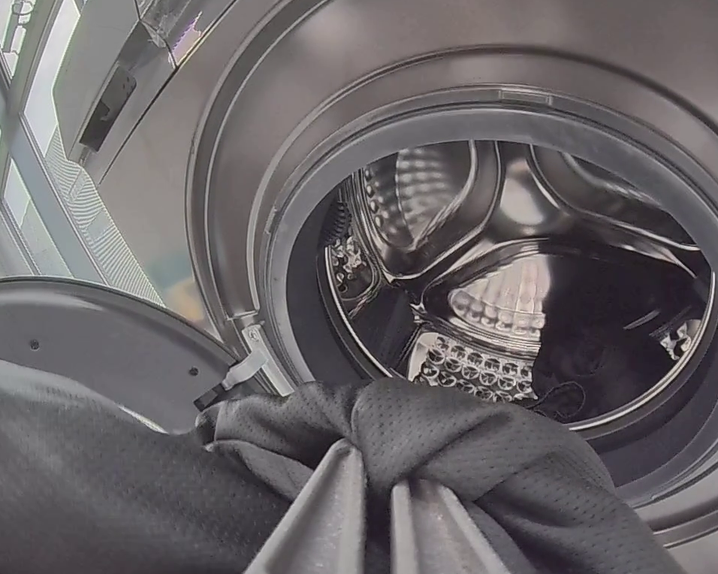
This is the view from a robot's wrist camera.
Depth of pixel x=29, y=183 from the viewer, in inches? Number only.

78.6

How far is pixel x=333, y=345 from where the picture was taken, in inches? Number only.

13.9

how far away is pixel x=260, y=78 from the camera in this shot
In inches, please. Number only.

7.6

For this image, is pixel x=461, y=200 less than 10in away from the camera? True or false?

false

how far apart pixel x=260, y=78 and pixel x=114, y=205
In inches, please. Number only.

8.7

